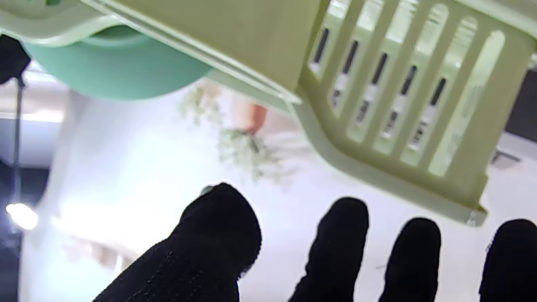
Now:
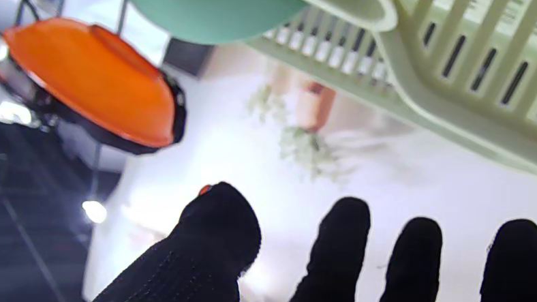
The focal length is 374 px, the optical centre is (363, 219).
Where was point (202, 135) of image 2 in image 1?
[135, 135]
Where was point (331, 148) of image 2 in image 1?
[271, 150]
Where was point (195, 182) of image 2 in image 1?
[131, 189]
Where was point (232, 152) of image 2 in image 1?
[168, 156]
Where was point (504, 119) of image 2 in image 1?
[408, 174]
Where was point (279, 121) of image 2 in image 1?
[214, 124]
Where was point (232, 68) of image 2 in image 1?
hidden
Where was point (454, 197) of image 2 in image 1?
hidden
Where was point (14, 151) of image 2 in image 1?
out of view
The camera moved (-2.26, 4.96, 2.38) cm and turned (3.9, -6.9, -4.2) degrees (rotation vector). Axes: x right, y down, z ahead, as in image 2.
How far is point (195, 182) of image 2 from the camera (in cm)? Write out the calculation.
Same point in image 1: (131, 189)
Lens distortion: small
Without the rotation = (131, 189) rotated by (-3.9, 6.9, 4.2) degrees = (192, 201)
Parallax in y = 201 - 182 = 19 px
Pixels from centre = 201 - 219 = -18 px
Depth = (focal length * move down - pixels from centre * move ahead) / parallax = (374 * 4.96 - (-18) * 2.38) / 19 = (1855.04 - (-42.84)) / 19 = 1897.88 / 19 = 99.9 cm
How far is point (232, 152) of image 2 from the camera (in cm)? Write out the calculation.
Same point in image 1: (168, 156)
Lens distortion: small
Without the rotation = (168, 156) rotated by (-3.9, 6.9, 4.2) degrees = (228, 173)
Parallax in y = 173 - 152 = 21 px
Pixels from centre = 173 - 219 = -46 px
Depth = (focal length * move down - pixels from centre * move ahead) / parallax = (374 * 4.96 - (-46) * 2.38) / 21 = (1855.04 - (-109.48)) / 21 = 1964.52 / 21 = 93.5 cm
